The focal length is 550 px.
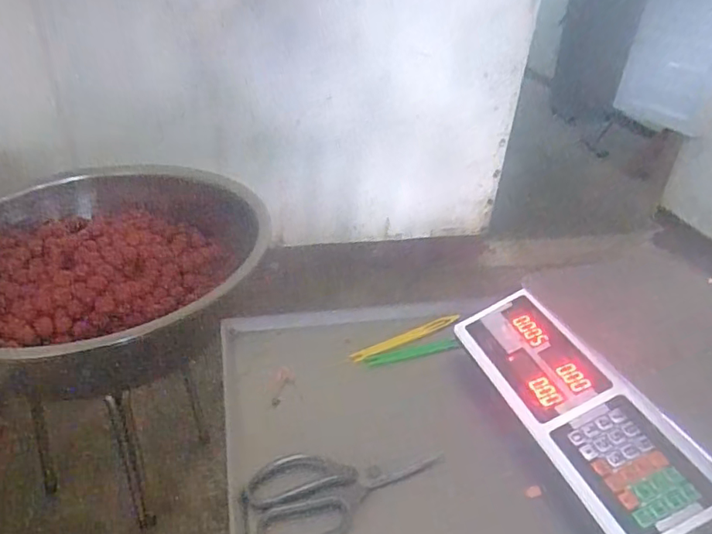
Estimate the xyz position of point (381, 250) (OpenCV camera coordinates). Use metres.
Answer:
(0.102, -0.067, 2.228)

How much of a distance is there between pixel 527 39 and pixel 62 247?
5.490ft

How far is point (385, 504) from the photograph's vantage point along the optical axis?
53.2cm

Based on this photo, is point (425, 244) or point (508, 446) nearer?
point (508, 446)

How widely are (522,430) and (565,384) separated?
0.07m

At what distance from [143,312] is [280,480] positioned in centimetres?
60.1

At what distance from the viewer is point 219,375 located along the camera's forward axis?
106.9 centimetres

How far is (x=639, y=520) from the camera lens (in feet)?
1.63

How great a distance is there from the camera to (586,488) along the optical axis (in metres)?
0.53

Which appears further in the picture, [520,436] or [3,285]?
[3,285]

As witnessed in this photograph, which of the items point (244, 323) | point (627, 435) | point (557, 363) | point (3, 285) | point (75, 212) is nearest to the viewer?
point (627, 435)

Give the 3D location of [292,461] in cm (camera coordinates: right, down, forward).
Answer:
(-6.5, 20.0, 56.1)

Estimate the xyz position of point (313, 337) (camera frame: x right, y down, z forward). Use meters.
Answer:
(-0.056, 0.091, 0.714)

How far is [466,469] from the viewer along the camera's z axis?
0.58 metres

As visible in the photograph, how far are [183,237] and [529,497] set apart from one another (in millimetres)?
924

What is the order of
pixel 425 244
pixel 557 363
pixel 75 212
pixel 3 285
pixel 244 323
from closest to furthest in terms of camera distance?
pixel 557 363 → pixel 244 323 → pixel 3 285 → pixel 75 212 → pixel 425 244

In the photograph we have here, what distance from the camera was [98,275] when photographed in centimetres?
100.8

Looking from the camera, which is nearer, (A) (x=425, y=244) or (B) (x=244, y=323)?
(B) (x=244, y=323)

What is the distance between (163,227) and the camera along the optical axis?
1226 mm

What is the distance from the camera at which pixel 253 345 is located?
2.233 feet

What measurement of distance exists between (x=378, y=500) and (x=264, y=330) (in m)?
0.27

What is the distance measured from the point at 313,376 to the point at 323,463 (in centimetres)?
12.7

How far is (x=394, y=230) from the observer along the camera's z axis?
216.6 centimetres
